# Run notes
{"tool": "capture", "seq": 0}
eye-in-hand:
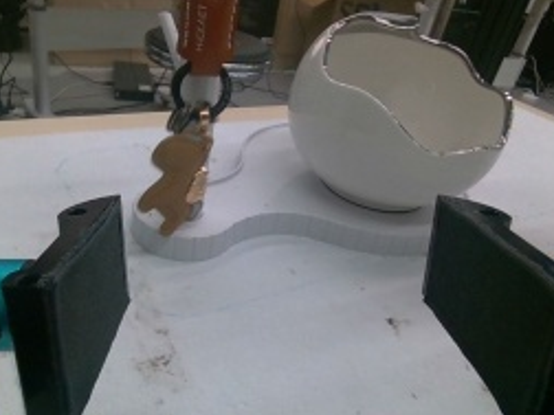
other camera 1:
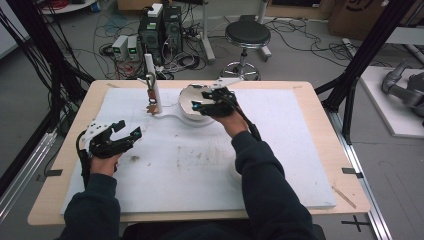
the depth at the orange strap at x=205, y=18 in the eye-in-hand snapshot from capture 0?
21.2 cm
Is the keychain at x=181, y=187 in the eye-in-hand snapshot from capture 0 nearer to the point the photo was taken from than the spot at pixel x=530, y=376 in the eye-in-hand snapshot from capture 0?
nope
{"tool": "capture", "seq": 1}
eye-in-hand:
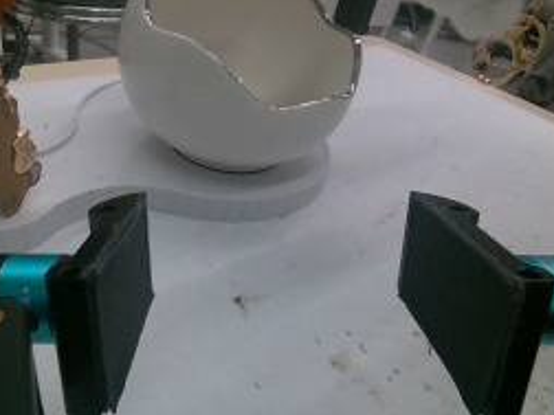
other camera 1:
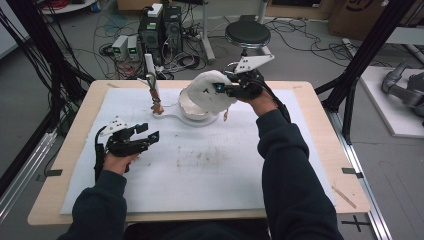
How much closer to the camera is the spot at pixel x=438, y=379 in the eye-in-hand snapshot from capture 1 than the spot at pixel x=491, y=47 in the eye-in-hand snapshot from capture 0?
124.8 cm
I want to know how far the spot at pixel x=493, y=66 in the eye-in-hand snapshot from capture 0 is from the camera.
146.9 cm
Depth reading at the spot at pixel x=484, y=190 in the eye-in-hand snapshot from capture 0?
41.6 cm
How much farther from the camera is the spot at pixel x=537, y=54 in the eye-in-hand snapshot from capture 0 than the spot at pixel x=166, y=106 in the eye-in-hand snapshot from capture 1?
340.8 cm
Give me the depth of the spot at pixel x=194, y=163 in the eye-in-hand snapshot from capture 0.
23.8 cm
